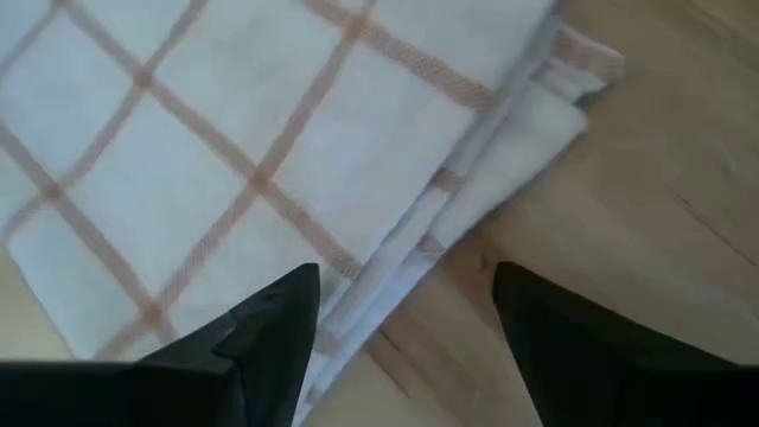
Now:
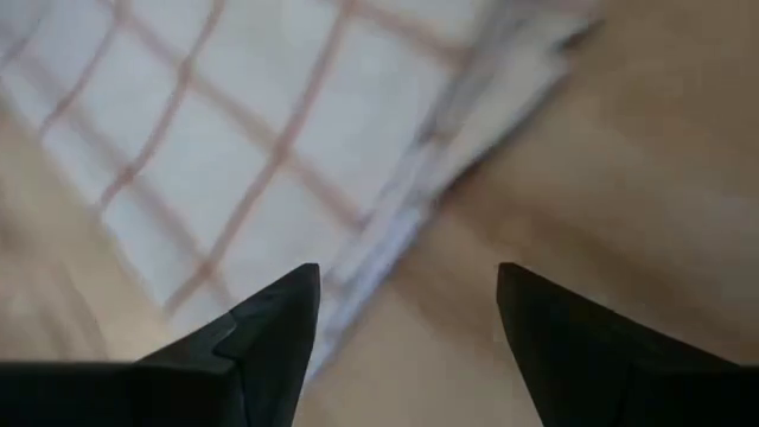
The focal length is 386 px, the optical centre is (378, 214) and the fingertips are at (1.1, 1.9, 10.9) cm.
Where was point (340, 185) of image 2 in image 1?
[331, 230]
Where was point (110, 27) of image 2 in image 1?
[45, 17]
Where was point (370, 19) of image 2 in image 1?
[380, 48]
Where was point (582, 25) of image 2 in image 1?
[601, 84]
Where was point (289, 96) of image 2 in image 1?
[274, 121]
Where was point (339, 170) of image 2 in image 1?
[334, 212]
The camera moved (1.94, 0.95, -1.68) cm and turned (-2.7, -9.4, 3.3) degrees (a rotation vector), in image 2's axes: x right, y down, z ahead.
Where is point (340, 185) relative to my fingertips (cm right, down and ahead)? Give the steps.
Match in image 1: (331, 230)
Lens distortion: small
With the camera's turn undone = (331, 230) rotated by (2.7, 9.4, -3.3) degrees = (395, 213)
Shift in x = 395 - 340 = 55 px
Pixels from centre = 395 - 378 = 17 px
Depth = (focal length * move right - pixels from centre * move ahead) / shift = (386 * 1.94 - 17 * (-1.68)) / 55 = (748.84 - (-28.56)) / 55 = 777.4 / 55 = 14.1 cm
Right of the camera = (x - centre x) * depth / focal length = (340 - 378) * 14.1 / 386 = -1.4 cm
Down from the camera = (y - centre y) * depth / focal length = (185 - 214) * 14.1 / 386 = -1.1 cm
From the fingertips = (right, down, depth) - fingertips = (-1.4, -1.1, 14.1) - (1.1, 1.9, 10.9) = (-2.5, -3.0, 3.2) cm
Between the fingers? no
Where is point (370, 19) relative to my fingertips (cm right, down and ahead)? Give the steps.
Match in image 1: (380, 48)
Lens distortion: small
With the camera's turn undone = (380, 48) rotated by (2.7, 9.4, -3.3) degrees = (434, 22)
Shift in x = 434 - 370 = 64 px
Pixels from centre = 434 - 378 = 56 px
Depth = (focal length * move right - pixels from centre * move ahead) / shift = (386 * 1.94 - 56 * (-1.68)) / 64 = (748.84 - (-94.08)) / 64 = 842.92 / 64 = 13.2 cm
Right of the camera = (x - centre x) * depth / focal length = (370 - 378) * 13.2 / 386 = -0.3 cm
Down from the camera = (y - centre y) * depth / focal length = (19 - 214) * 13.2 / 386 = -6.7 cm
From the fingertips = (right, down, depth) - fingertips = (-0.3, -6.7, 13.2) - (1.1, 1.9, 10.9) = (-1.4, -8.6, 2.3) cm
Between the fingers? no
